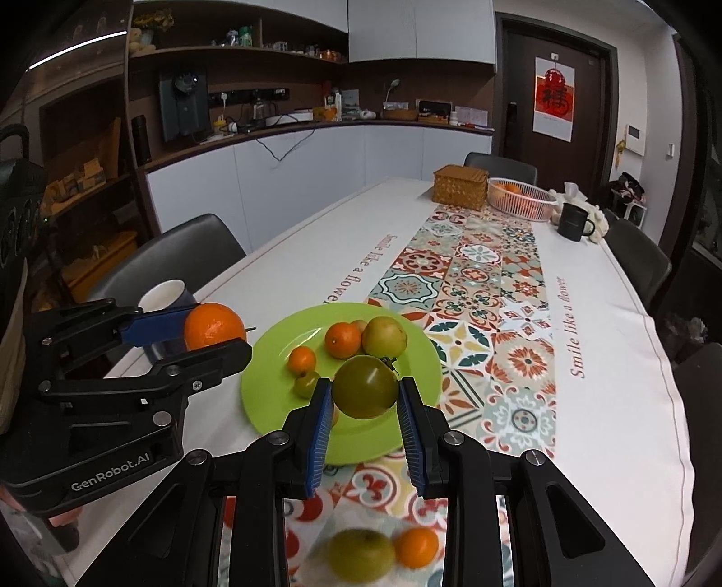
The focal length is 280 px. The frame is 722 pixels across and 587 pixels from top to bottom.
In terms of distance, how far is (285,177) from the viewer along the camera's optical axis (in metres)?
1.182

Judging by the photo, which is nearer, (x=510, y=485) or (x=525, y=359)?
(x=510, y=485)

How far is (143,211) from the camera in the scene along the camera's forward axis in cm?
71.9

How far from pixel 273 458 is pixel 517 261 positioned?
0.577 metres

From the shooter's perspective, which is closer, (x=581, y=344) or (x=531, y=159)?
(x=581, y=344)

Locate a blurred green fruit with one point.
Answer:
(361,555)

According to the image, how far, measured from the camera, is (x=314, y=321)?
1.167 feet

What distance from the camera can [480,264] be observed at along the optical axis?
1.633 ft

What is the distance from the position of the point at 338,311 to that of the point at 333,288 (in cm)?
8.6

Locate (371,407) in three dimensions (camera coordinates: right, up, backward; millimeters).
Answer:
(3, -38, -106)

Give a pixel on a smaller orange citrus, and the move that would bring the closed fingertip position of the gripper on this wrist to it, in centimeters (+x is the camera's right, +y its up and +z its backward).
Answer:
(302, 360), offset (-6.8, -1.5, -15.7)

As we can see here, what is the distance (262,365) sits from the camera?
11.75 inches

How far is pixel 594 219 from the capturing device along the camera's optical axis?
630 mm

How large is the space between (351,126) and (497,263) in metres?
1.523

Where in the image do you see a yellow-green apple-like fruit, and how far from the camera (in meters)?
[384, 336], 0.292 meters

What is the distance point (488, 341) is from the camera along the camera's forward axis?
34.1 cm

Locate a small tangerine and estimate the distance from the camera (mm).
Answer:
(343, 340), 299 mm

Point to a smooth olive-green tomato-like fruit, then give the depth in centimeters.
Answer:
[366, 386], 10.4 centimeters

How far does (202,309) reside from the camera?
0.436ft

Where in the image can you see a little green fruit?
(307,383)

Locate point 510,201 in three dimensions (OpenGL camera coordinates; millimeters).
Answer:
(436, 331, -710)

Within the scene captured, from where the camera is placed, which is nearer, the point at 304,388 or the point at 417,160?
the point at 304,388

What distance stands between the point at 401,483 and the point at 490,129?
2.066 m
